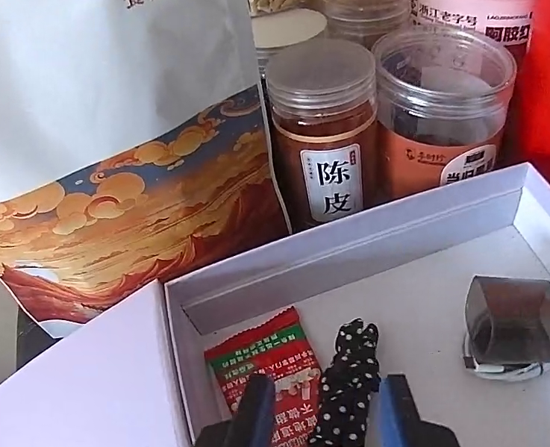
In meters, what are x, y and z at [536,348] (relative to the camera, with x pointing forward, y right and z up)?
(0.193, 0.128, -0.060)

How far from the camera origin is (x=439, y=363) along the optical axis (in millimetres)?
231

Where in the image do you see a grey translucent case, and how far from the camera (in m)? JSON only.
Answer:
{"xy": [515, 330], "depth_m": 0.192}

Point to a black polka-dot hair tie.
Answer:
(345, 413)

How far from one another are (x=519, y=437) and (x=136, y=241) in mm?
220

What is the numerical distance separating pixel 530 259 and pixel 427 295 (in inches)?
2.98

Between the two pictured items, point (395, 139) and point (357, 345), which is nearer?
point (357, 345)

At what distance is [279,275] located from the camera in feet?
0.830

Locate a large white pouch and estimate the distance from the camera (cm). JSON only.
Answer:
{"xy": [36, 42], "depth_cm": 15.1}

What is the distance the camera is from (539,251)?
256 mm

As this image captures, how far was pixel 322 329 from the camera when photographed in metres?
0.259

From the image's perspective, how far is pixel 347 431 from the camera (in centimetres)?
19.1

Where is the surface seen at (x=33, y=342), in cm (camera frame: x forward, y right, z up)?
(29.8, -18.1, -8.3)

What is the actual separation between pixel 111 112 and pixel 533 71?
237 millimetres

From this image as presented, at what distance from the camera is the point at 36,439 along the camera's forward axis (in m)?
0.217

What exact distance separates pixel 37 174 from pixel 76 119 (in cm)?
3.2

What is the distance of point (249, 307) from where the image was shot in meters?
0.265

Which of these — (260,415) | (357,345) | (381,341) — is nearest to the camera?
(260,415)

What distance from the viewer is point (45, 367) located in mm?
242

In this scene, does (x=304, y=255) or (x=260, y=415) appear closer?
(x=260, y=415)
